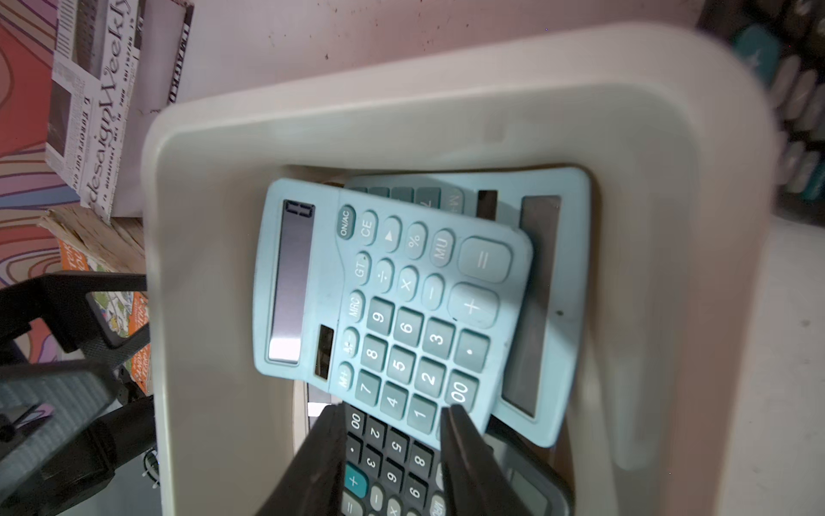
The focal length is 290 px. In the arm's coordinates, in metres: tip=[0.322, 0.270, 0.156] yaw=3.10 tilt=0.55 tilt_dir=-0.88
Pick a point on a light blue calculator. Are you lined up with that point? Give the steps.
Light blue calculator: at (391, 285)
Spot straight below the gripper: (442, 356)
Gap right in the image ~ -0.029 m
Gap up in the image ~ 0.033 m
Image right, in the arm's axes = (cos(yaw), sin(yaw)) = (cos(3.10), sin(3.10)) = (-0.999, 0.042)
Image up, in the arm's axes = (-sin(yaw), cos(yaw)) = (-0.042, -0.999)
Move = gap right * image right + gap up * image up = -0.029 * (-0.999, 0.042) + 0.033 * (-0.042, -0.999) = (0.028, -0.034) m
Goal = tip + move = (0.322, 0.270) + (0.028, -0.034) = (0.350, 0.236) m
Length of the move = sqrt(0.028**2 + (-0.034)**2) = 0.044 m
Lined up (within 0.02 m)? 0.044 >= 0.02, so no
